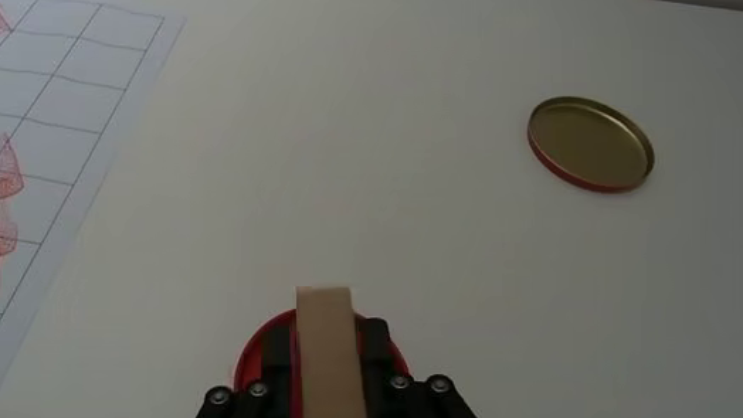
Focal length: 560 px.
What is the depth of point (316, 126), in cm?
29.2
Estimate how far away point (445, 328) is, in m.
0.232
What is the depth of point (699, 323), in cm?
24.5
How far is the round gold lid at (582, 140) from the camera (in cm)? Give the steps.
True size ≈ 6.7 cm
Edge pixels: (531, 115), (648, 174)
Apparent size = √((648 − 531)² + (174 − 115)²) = 131 px
Depth = focal length × true size ÷ apparent size = 560 × 6.7 ÷ 131 = 28.6 cm
